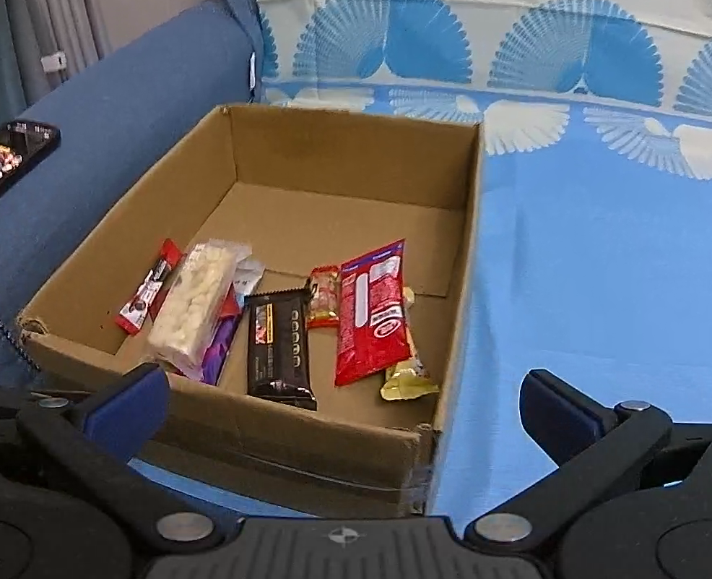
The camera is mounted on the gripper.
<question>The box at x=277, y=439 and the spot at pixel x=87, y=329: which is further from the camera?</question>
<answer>spot at pixel x=87, y=329</answer>
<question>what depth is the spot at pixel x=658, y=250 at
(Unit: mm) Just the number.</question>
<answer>526</answer>
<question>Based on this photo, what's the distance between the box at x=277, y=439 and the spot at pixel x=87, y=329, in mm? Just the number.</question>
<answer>198</answer>
